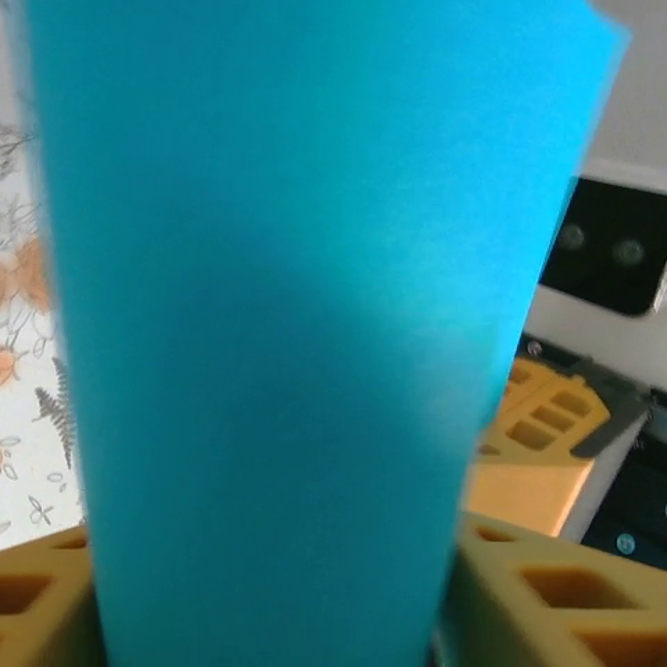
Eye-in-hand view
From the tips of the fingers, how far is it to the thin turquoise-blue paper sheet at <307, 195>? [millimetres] Around 67 millimetres, I'd say.
